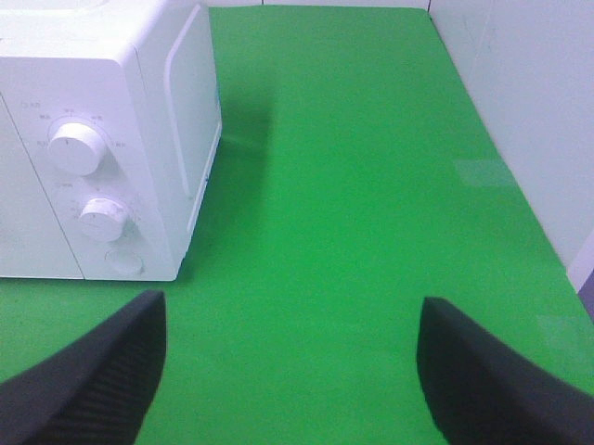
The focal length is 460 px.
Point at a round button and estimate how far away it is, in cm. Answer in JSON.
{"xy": [77, 148], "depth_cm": 33.7}
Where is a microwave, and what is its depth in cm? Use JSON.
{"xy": [109, 108], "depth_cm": 33.2}
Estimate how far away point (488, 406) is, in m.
0.092
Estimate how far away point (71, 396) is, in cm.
6.6
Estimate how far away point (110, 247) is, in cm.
42.7
